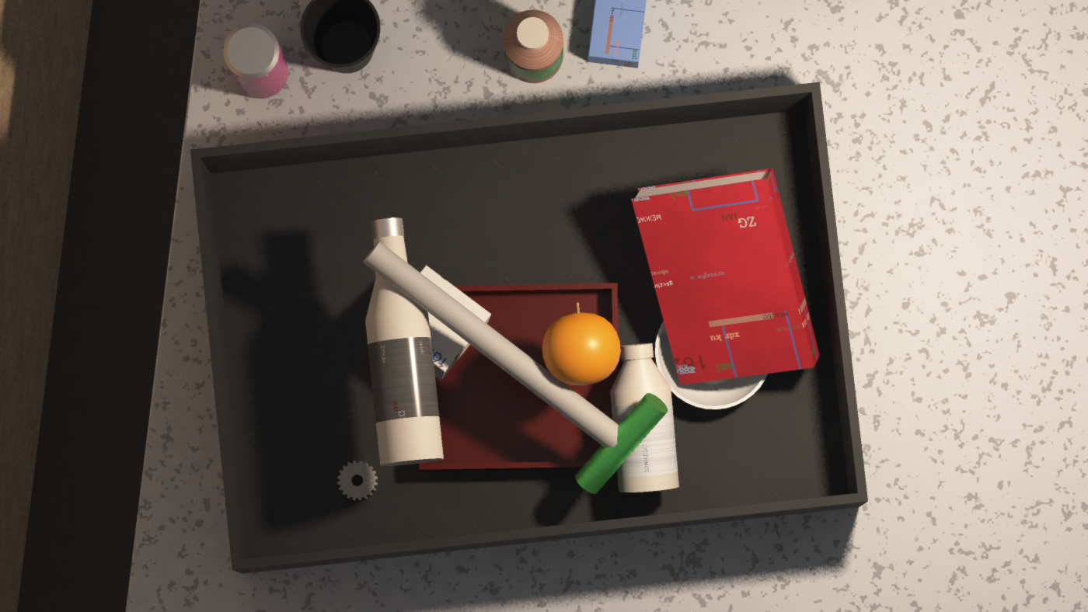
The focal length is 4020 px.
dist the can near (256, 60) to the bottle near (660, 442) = 0.53 m
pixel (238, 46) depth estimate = 3.81 m
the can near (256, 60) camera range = 3.80 m
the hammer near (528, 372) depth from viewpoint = 3.79 m
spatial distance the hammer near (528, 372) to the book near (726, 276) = 0.21 m
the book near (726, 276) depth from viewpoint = 3.81 m
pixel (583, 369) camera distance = 3.76 m
